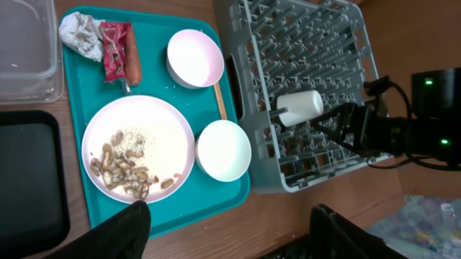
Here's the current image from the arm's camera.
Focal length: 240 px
In standard image coordinates, where y grows downward, which of the red wrapper or the white cup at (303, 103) has the smaller y value?
the red wrapper

Relative to the red wrapper, is the camera's pointing error a leftward one?
no

If this photo were rotated 90 degrees counterclockwise, would the red wrapper be below or above the white cup?
below

Suppose the black tray at (34, 214) gets bumped rightward in the photo. Does that move it toward the centre?
yes

